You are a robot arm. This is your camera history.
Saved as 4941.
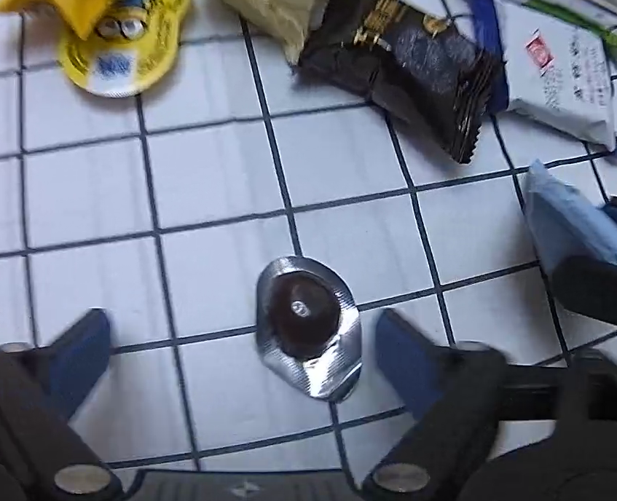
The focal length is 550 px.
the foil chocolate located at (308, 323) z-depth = 17cm
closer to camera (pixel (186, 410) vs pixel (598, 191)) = pixel (186, 410)
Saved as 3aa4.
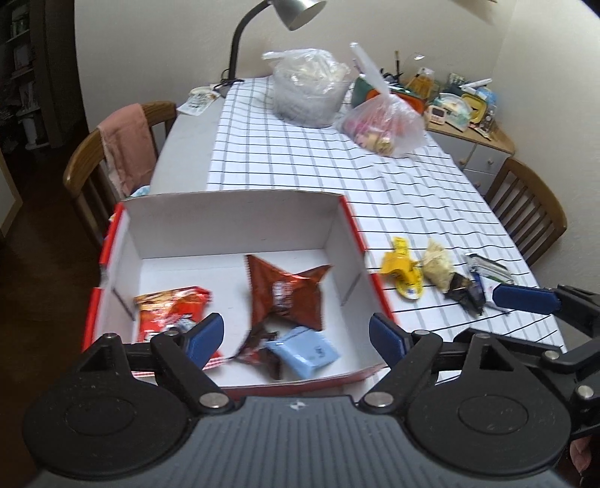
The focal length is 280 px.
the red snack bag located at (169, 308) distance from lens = 29cm
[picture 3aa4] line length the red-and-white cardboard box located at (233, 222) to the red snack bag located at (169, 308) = 13cm
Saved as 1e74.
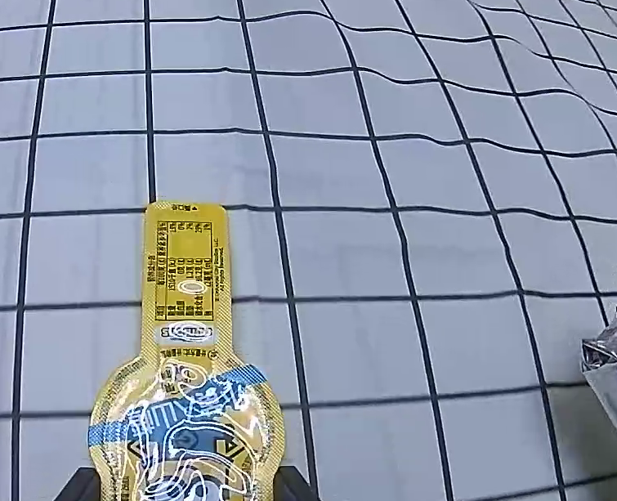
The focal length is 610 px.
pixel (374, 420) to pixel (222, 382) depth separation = 4cm
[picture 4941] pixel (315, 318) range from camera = 17cm
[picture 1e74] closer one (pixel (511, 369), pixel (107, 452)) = pixel (107, 452)
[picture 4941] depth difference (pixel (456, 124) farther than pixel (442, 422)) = 11cm
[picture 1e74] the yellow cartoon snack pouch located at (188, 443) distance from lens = 14cm
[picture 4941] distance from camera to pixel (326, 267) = 18cm
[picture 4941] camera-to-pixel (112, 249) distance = 18cm
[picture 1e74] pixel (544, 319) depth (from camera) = 23cm
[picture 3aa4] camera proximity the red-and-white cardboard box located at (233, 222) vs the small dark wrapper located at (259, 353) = the small dark wrapper
